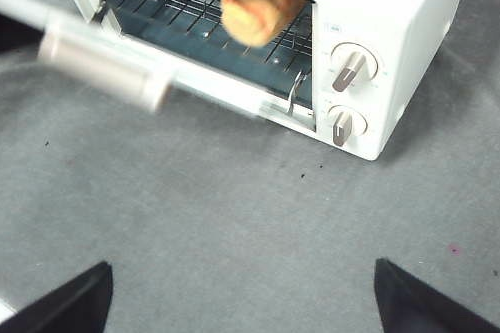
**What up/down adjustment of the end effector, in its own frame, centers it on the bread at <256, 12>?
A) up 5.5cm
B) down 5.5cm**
A

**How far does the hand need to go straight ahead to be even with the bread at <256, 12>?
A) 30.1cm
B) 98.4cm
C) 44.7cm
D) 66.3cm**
A

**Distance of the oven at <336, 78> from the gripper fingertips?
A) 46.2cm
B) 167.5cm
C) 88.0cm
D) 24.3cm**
D

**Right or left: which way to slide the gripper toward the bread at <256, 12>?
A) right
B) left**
A

